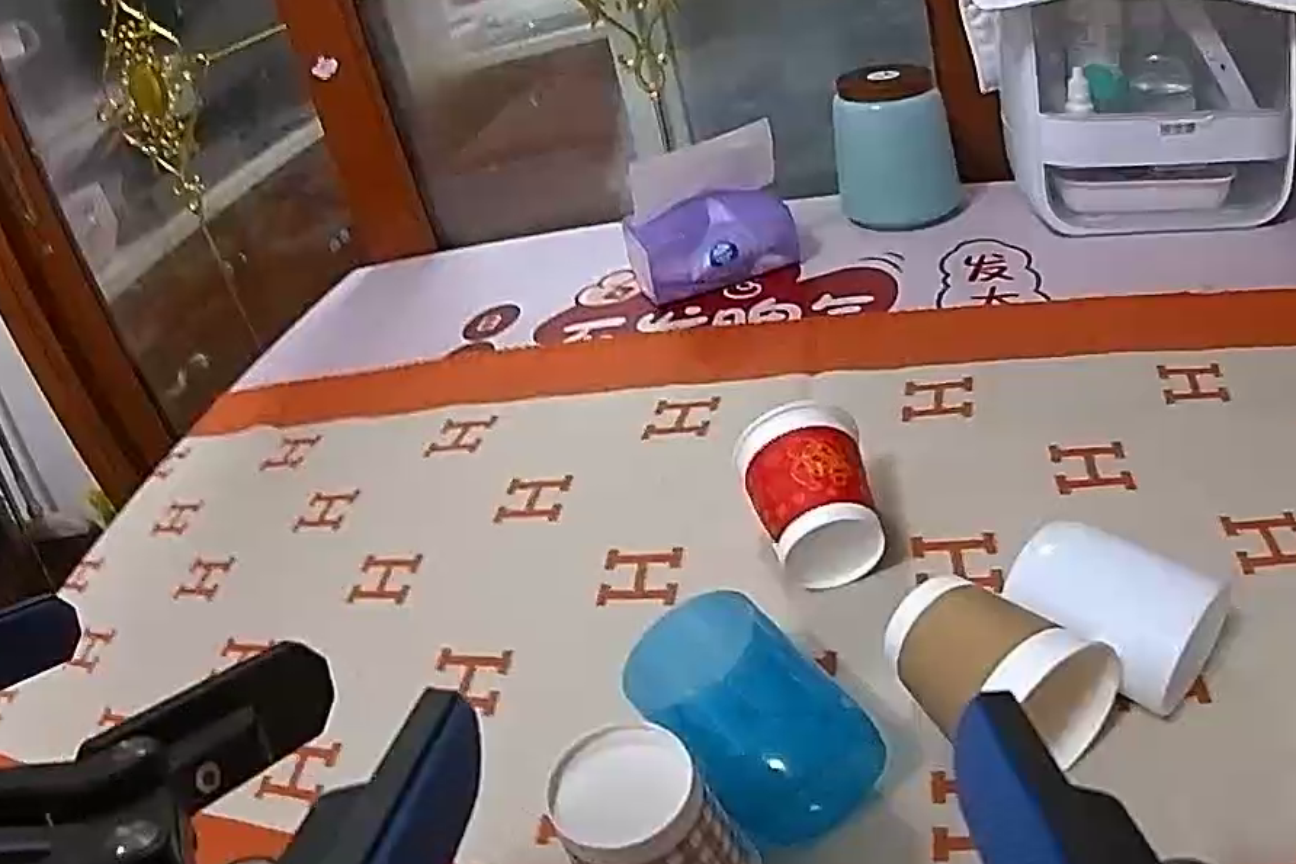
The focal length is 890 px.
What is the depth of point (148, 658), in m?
0.513
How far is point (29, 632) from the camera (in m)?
0.176
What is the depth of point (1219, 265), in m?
0.624
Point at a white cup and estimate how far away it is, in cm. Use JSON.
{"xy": [1120, 596], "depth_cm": 33.9}
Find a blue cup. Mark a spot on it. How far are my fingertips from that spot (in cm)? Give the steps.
Where the fingertips would meet: at (723, 716), depth ≈ 12.9 cm
Blue cup: at (782, 745), depth ≈ 32.3 cm
Ahead = object depth − fingertip depth = 32.3 − 12.9 = 19.4 cm
Right of the fingertips ≈ 2.4 cm
Down from the fingertips ≈ 6.6 cm
Total distance = √(ahead² + right² + down²) = √(19.4² + 2.4² + 6.6²) = 20.6 cm
